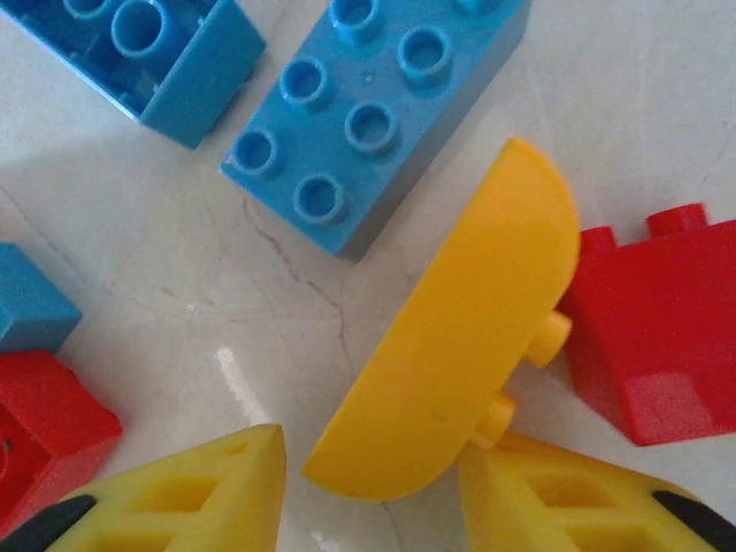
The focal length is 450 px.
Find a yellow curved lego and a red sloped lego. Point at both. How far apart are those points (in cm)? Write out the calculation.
Yellow curved lego: pixel (460, 345), depth ≈ 6.8 cm
Red sloped lego: pixel (656, 334), depth ≈ 6.7 cm
Gap in the image plane ≈ 2.9 cm
Depth gap = 6.8 - 6.7 = 0.1 cm
Straight-line distance = √(gap in the image plane² + depth gap²) = √(2.9² + 0.1²) = 2.9 cm
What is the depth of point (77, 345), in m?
0.119
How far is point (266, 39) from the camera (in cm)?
11.2
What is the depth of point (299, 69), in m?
0.086
